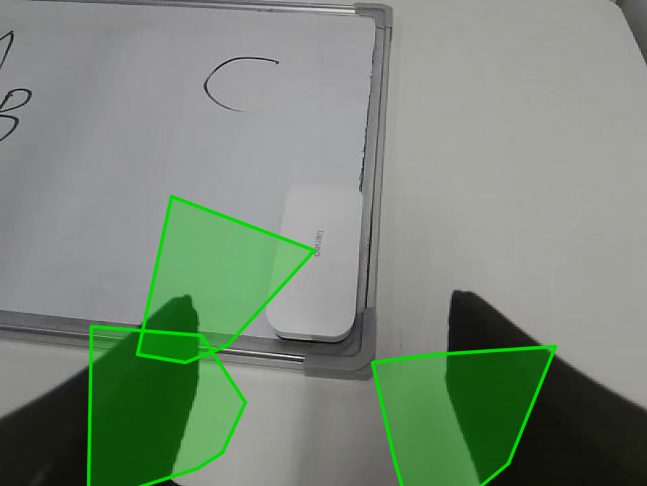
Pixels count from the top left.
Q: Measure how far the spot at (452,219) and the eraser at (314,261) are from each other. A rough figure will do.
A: 13 cm.
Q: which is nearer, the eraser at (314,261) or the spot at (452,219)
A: The eraser at (314,261).
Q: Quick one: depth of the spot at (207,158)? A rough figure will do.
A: 45 cm.
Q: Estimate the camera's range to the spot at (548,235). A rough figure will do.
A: 40 cm.
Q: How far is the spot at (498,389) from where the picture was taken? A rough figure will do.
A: 9 cm.
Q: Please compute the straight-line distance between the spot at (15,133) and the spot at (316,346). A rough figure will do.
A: 36 cm.
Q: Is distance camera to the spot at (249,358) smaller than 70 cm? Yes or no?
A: Yes.
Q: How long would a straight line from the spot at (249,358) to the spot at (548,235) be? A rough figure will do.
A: 25 cm.
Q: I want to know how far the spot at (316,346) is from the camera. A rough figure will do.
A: 33 cm.
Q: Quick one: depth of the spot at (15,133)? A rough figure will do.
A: 47 cm.
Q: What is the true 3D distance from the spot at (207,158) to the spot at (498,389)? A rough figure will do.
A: 39 cm.
